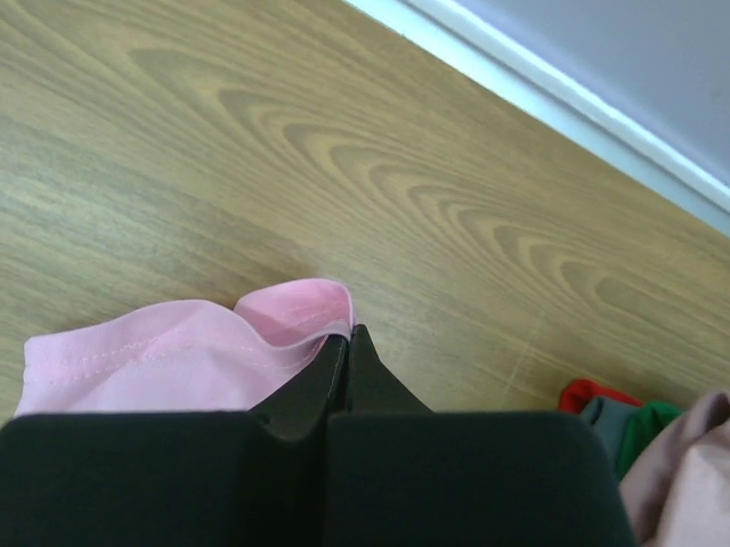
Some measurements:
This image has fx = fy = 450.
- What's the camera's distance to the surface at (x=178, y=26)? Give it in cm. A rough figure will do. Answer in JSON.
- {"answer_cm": 18}
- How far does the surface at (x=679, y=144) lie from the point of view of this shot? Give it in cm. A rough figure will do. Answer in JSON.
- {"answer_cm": 24}
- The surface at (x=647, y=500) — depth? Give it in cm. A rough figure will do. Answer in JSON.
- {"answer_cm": 16}
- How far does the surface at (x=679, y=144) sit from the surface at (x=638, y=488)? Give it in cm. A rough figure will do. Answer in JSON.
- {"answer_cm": 18}
